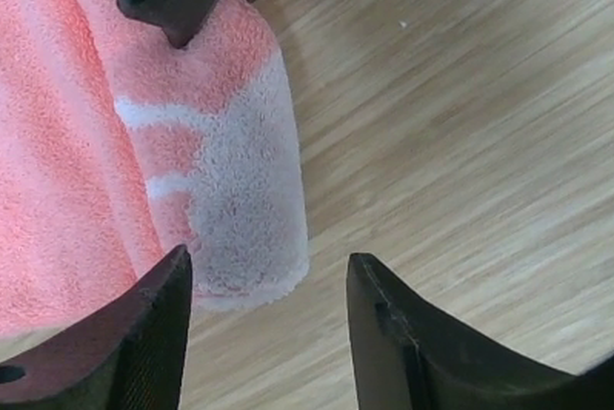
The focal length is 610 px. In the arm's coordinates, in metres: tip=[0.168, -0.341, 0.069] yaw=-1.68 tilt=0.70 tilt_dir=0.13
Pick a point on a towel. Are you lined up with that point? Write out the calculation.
Towel: at (51, 145)
Spot straight below the gripper: (298, 231)
Error right in the picture ≈ -0.084 m
Error up in the picture ≈ 0.024 m
Picture right, in the arm's axes = (cos(yaw), sin(yaw)) = (cos(-1.68), sin(-1.68)) = (-0.109, -0.994)
Picture up, in the arm's axes = (-sin(yaw), cos(yaw)) = (0.994, -0.109)
Move = error right × picture right + error up × picture up = -0.084 × (-0.109, -0.994) + 0.024 × (0.994, -0.109) = (0.033, 0.081) m
Goal = tip + move = (0.168, -0.341) + (0.033, 0.081) = (0.201, -0.260) m
Length of the move = √(0.033² + 0.081²) = 0.087 m
Lined up (within 0.02 m)? 0.087 ≥ 0.02, so no
